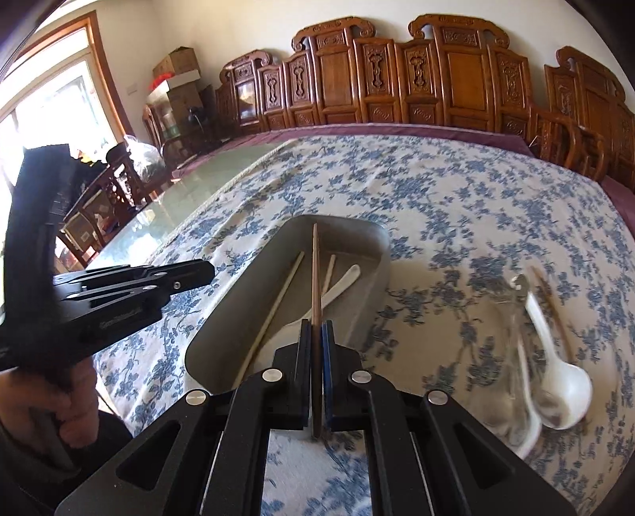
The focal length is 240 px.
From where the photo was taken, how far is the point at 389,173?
0.424m

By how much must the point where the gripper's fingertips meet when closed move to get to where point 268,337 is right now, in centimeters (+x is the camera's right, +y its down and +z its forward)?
(-4.9, 3.4, 10.8)

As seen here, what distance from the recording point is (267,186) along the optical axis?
475mm

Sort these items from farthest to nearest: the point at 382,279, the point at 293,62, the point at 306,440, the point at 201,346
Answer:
1. the point at 293,62
2. the point at 382,279
3. the point at 201,346
4. the point at 306,440

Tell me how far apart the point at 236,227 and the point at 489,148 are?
623 mm

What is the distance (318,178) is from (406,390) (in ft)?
1.352

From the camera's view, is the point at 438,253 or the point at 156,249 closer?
the point at 438,253

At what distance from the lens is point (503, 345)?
0.167 m

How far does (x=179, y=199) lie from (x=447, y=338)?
2.350 feet

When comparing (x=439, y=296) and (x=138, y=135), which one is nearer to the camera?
(x=439, y=296)

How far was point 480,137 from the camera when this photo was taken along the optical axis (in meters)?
0.771

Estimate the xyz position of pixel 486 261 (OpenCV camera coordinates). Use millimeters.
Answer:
(199, -8, 236)

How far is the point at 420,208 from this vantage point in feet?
1.064

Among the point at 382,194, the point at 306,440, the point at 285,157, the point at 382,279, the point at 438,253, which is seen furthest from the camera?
the point at 285,157

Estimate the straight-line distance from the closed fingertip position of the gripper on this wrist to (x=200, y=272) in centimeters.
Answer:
10.0

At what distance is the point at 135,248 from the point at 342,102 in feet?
4.098

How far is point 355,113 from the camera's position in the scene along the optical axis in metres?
1.143

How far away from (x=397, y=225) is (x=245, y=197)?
31.8 cm

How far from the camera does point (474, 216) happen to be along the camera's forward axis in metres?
0.290

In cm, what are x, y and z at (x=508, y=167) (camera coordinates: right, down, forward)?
(41.9, -21.9, 37.4)

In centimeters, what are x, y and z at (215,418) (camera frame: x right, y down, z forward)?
(-3.3, 4.9, 6.4)

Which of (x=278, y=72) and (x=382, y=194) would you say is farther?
(x=278, y=72)

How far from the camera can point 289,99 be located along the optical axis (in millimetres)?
1274

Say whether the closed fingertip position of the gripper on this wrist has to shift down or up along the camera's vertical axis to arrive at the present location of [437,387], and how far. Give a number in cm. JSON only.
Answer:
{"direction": "down", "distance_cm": 6.1}

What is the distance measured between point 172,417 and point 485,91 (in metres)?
1.384

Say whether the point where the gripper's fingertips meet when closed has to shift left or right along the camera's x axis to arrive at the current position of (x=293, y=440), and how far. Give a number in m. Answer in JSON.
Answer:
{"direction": "left", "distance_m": 0.019}

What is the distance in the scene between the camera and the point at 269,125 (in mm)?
1451
